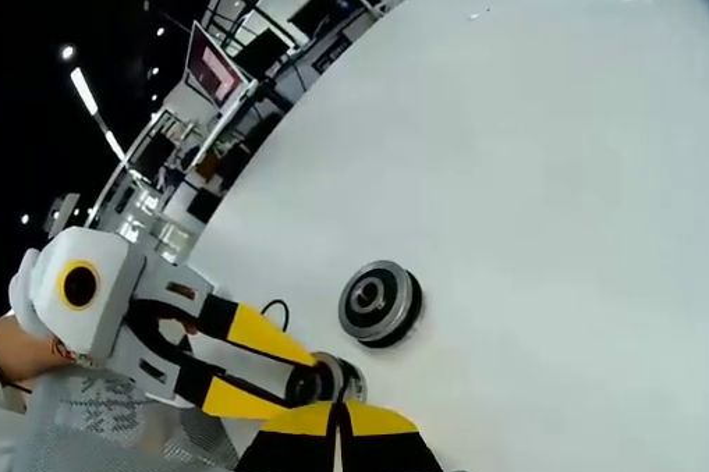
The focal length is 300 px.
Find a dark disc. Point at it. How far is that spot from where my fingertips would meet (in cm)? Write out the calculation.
Where the fingertips would meet: at (348, 392), depth ≈ 12.5 cm
Dark disc: at (379, 301), depth ≈ 13.5 cm
Ahead = object depth - fingertip depth = 13.5 - 12.5 = 1.0 cm
Right of the fingertips ≈ 1.4 cm
Down from the fingertips ≈ -4.2 cm
Distance = √(ahead² + right² + down²) = √(1.0² + 1.4² + (-4.2)²) = 4.5 cm
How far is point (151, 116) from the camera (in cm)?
401.9
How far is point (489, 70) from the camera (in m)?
0.20
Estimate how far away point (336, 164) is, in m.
0.29
